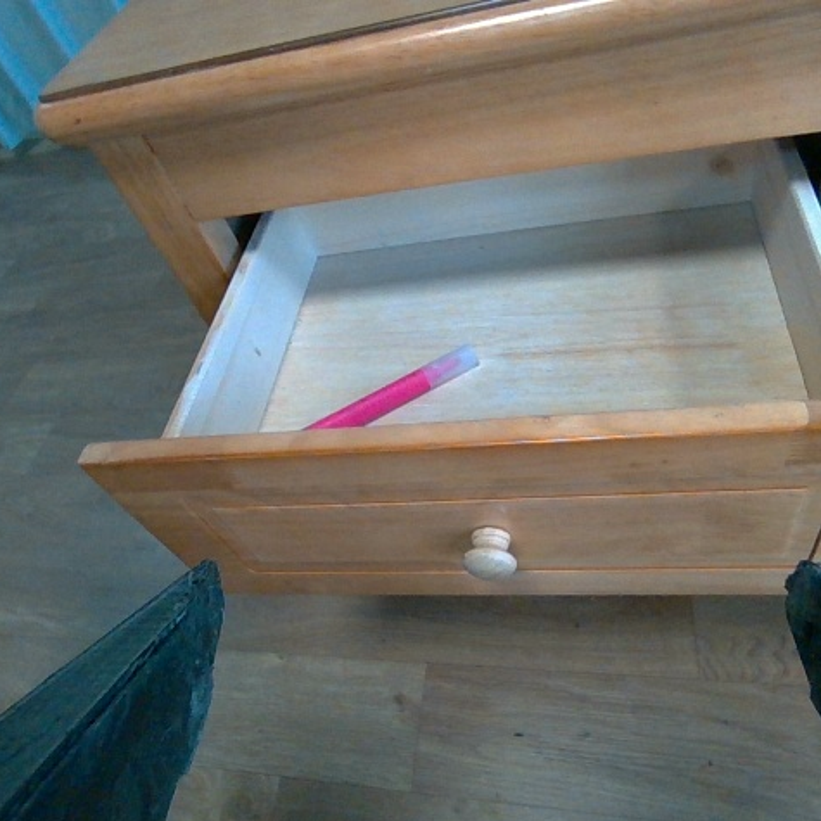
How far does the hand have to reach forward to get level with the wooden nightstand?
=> 30.5cm forward.
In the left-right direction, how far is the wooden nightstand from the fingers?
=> 15.2cm right, roughly.
